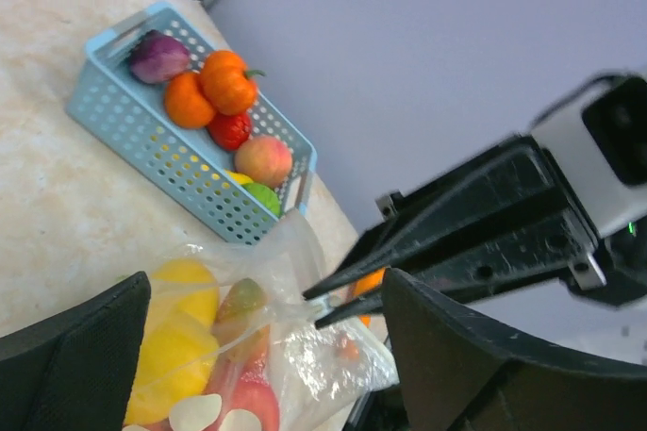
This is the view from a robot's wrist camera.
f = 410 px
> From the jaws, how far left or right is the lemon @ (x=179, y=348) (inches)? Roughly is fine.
left by 2 in
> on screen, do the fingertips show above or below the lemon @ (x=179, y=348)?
above
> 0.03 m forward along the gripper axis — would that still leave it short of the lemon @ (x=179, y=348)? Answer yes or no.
no
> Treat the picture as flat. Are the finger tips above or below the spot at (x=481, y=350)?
above
